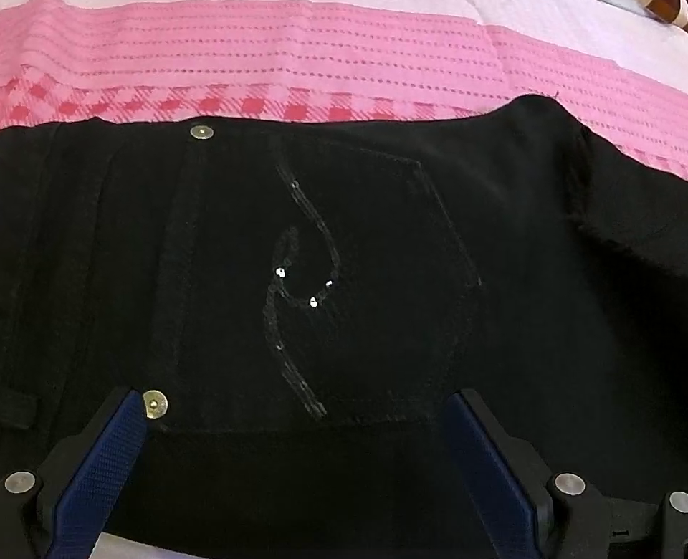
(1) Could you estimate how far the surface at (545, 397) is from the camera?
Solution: Depth: 15.9 cm.
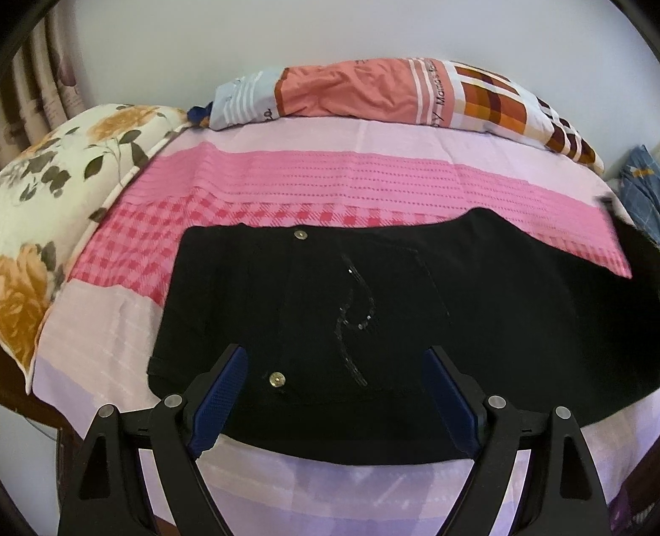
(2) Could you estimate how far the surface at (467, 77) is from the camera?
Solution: Depth: 36.5 cm.
